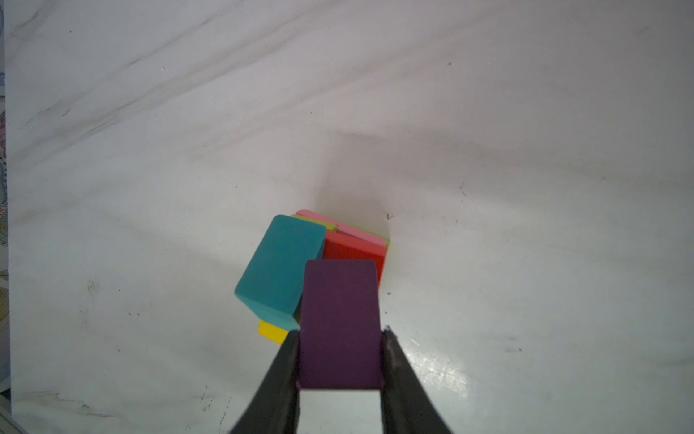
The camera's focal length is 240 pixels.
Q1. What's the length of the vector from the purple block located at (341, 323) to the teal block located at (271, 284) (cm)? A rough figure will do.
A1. 4 cm

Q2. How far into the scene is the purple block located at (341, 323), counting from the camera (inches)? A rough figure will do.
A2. 4 in

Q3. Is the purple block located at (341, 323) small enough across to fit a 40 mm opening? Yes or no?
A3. yes

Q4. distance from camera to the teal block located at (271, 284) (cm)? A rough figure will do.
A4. 11 cm

